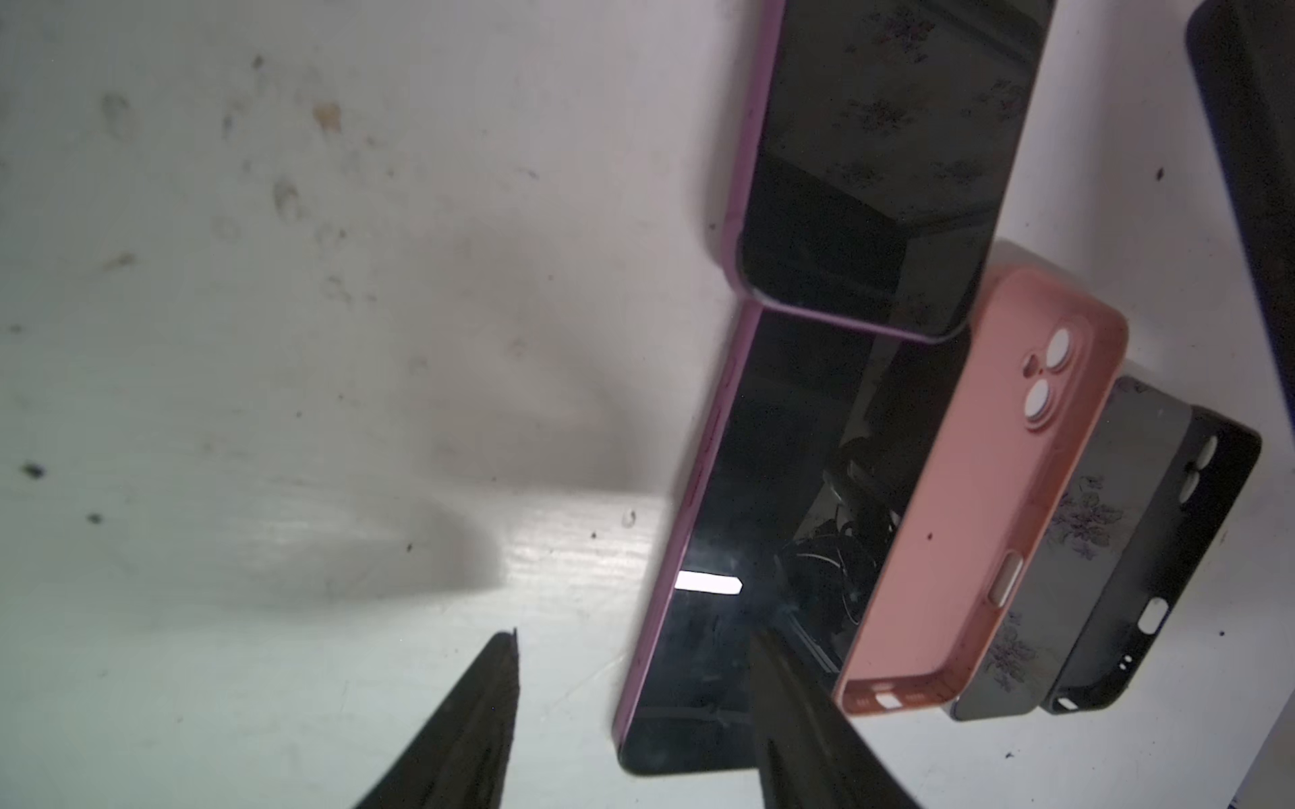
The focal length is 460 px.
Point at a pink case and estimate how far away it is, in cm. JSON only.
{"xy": [1000, 464], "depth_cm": 16.4}
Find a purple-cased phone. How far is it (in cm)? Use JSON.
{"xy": [735, 220], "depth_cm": 10.0}
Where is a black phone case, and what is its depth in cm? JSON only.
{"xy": [1175, 532], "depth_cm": 22.8}
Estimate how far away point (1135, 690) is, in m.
0.28
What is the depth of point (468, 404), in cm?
9.6
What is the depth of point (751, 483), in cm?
11.7
